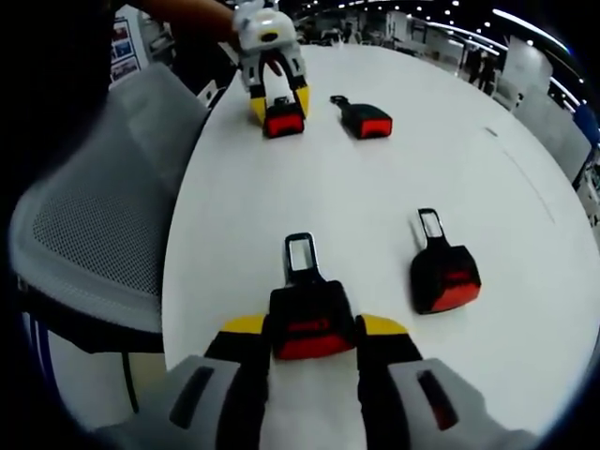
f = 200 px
<question>Work out how far pixel x=187, y=94 is from the camera's viewpoint. Report lengths in mm.</question>
<answer>285</answer>
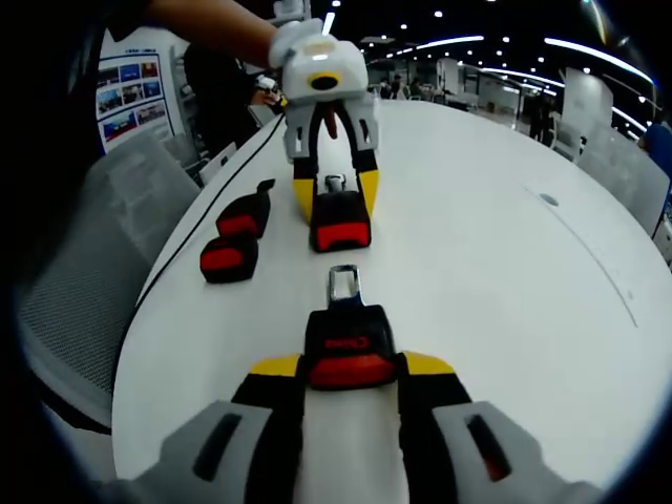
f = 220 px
<question>Work out how far pixel x=395, y=425 is from the camera's viewpoint. Report lengths in mm.</question>
<answer>93</answer>
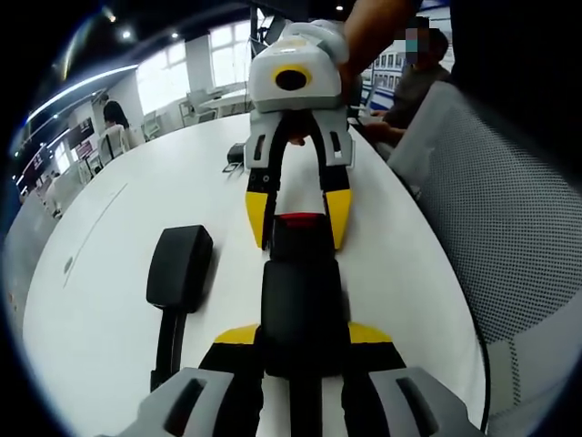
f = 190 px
<question>Work out how far pixel x=191, y=123 is from the camera's viewpoint. Report lengths in mm.</question>
<answer>3292</answer>
